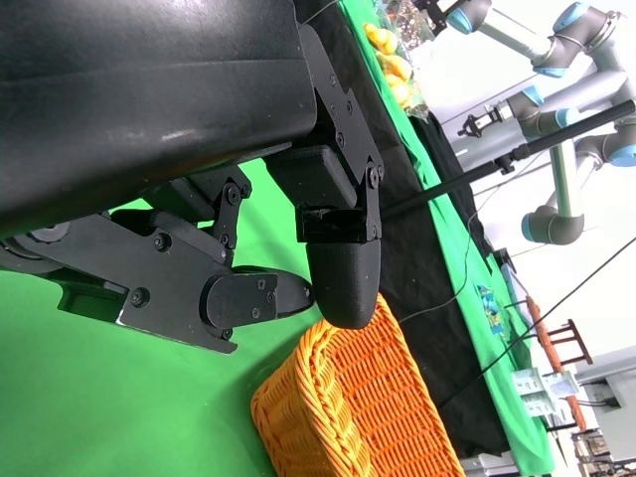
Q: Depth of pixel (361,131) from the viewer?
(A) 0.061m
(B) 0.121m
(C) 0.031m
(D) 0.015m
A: B
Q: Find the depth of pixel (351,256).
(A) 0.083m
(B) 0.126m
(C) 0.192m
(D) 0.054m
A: B
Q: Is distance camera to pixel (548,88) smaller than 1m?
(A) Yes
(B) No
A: B
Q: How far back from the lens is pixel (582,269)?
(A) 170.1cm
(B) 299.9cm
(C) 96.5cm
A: A
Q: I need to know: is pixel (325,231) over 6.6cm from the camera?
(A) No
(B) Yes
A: B
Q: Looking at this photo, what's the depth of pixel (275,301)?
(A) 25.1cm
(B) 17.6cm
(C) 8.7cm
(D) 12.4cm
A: D
